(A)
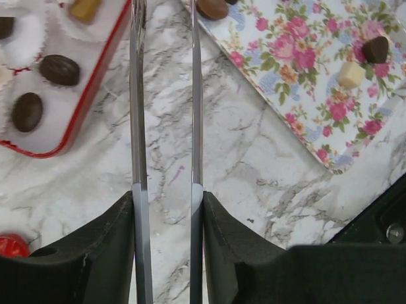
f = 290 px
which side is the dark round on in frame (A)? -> left
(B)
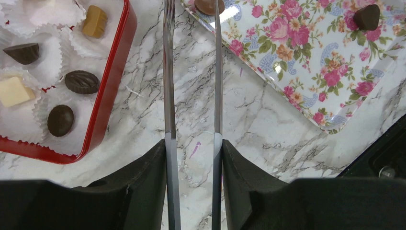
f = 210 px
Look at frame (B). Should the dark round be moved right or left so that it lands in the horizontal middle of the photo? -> right
